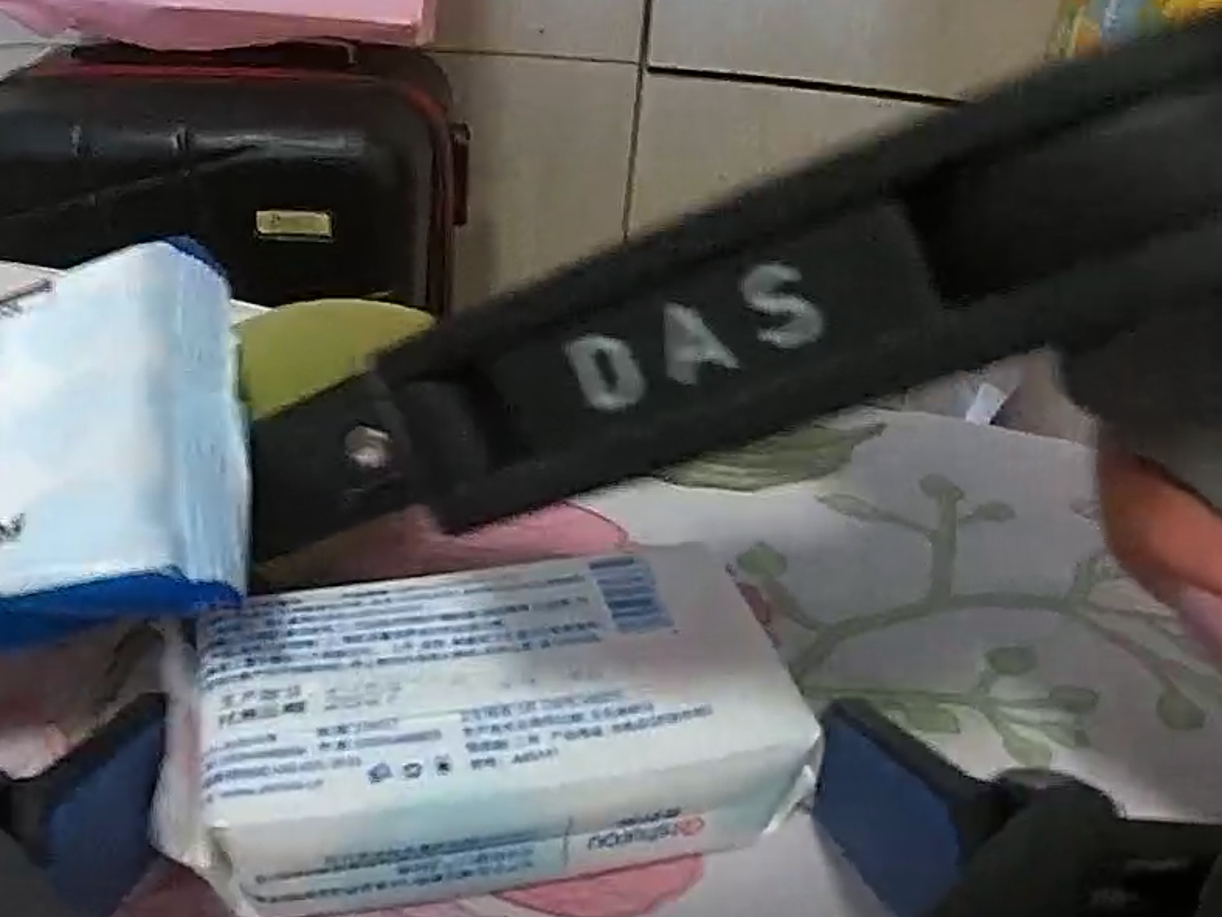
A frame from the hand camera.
(1) Let's figure out how wide the white tissue pack at (569, 716) is.
(A) 4.1 centimeters (B) 21.3 centimeters (C) 7.1 centimeters (D) 12.3 centimeters
Solution: (A) 4.1 centimeters
(2) Please tell me how long the white tissue pack at (569, 716) is.
(A) 4.2 centimeters (B) 7.7 centimeters (C) 2.3 centimeters (D) 14.3 centimeters
Solution: (B) 7.7 centimeters
(3) Quick one: depth of the white tissue pack at (569, 716)?
(A) 13.4 centimeters (B) 8.7 centimeters (C) 5.7 centimeters (D) 20.7 centimeters
Solution: (A) 13.4 centimeters
